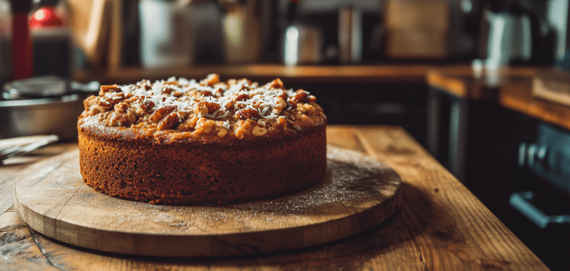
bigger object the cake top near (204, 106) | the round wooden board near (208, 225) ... The round wooden board
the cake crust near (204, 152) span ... 21 centimetres
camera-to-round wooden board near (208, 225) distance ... 51 centimetres
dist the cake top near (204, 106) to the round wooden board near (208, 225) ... 12 centimetres
